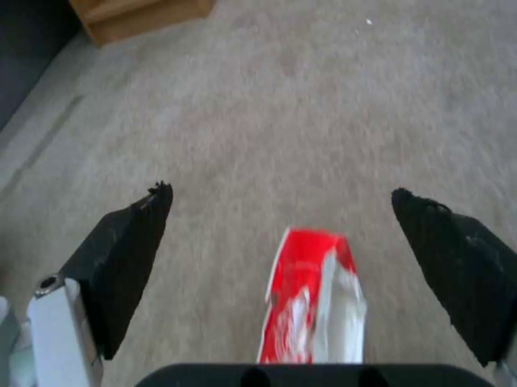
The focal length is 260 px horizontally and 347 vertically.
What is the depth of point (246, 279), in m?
0.27
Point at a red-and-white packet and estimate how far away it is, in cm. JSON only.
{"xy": [316, 309], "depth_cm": 18.7}
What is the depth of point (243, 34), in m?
0.55
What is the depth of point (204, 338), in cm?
24.9
